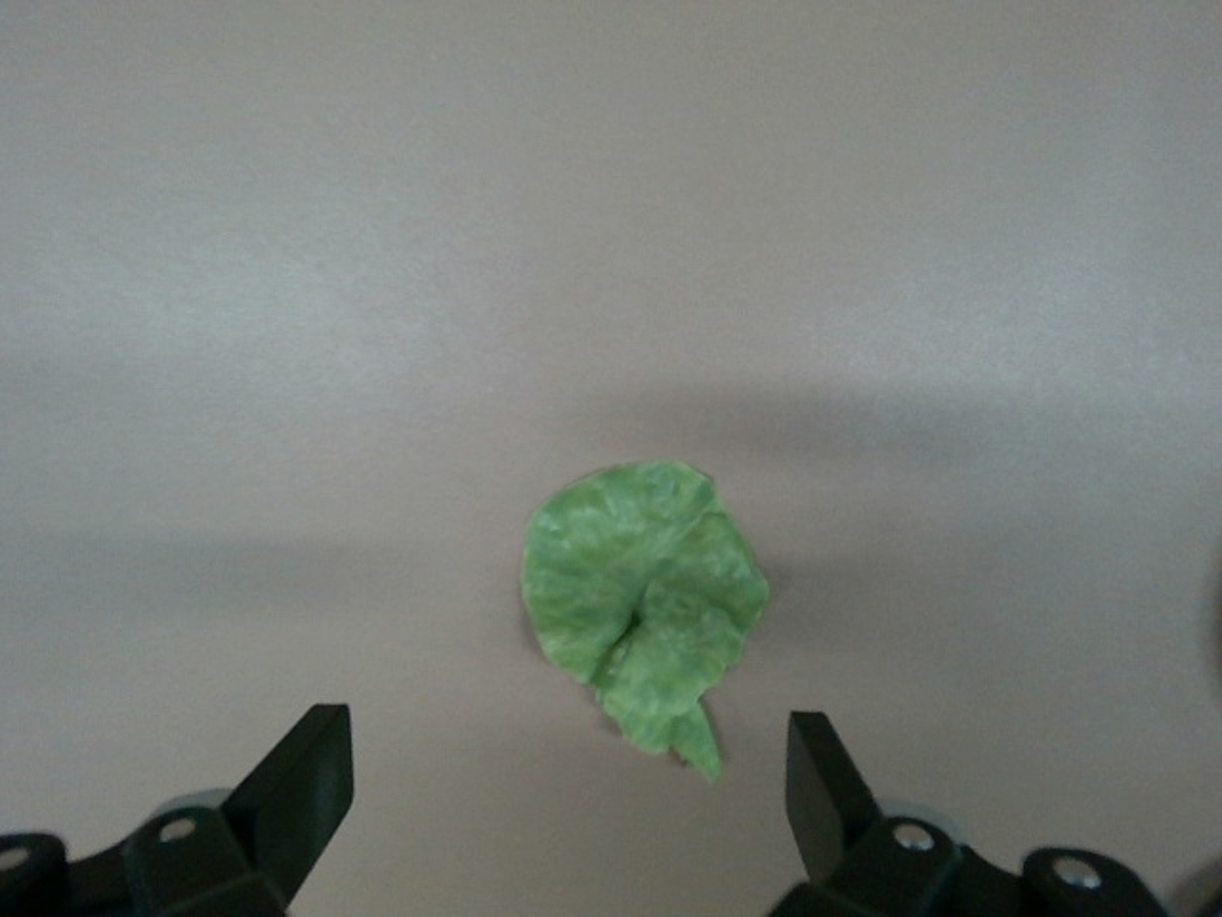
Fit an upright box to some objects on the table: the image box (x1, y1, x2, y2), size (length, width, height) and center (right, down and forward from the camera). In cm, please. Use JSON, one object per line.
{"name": "green lettuce leaf", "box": [521, 462, 768, 781], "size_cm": [14.5, 10.1, 1.9], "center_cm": [2.5, 7.2, 33.5]}

